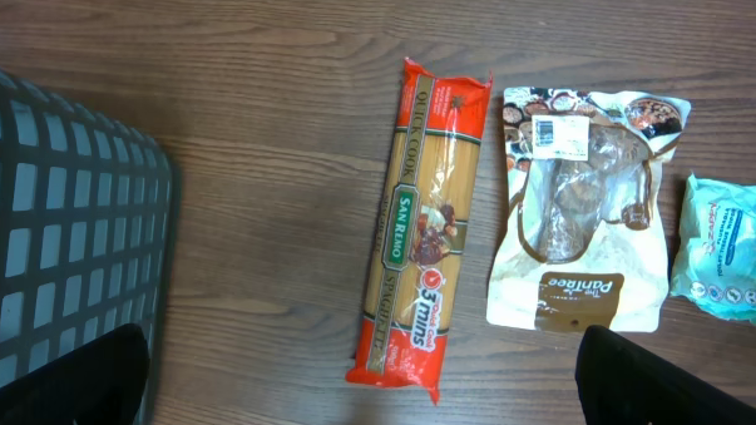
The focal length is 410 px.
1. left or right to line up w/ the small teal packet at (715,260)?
Right.
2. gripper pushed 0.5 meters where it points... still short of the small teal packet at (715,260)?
No.
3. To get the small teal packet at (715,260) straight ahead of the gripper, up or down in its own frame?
Down.
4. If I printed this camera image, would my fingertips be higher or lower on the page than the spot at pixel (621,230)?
Lower.
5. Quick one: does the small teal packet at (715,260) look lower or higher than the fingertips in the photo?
Higher.
